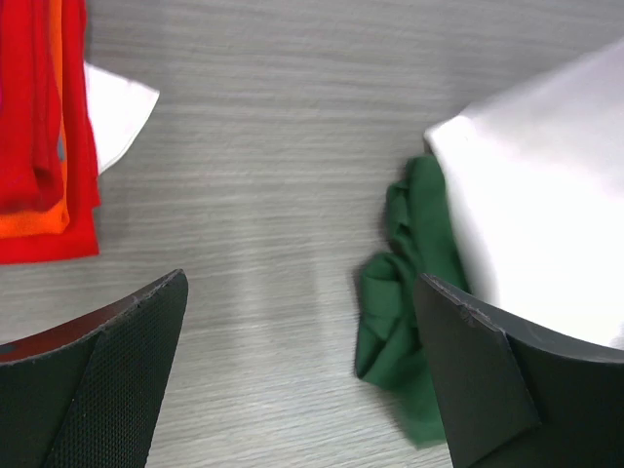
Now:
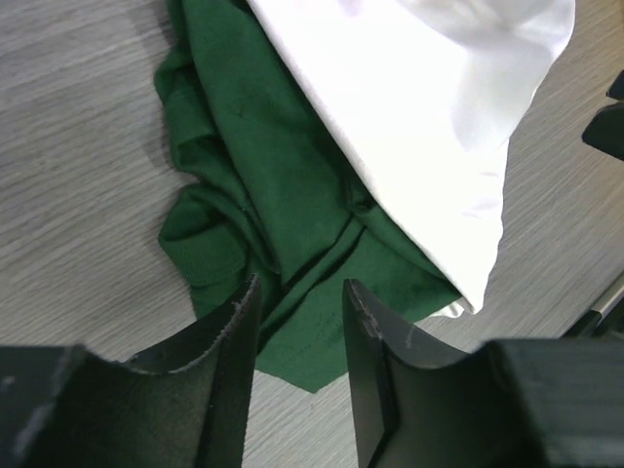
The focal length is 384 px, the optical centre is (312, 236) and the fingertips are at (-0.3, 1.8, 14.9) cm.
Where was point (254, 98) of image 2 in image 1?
[437, 226]
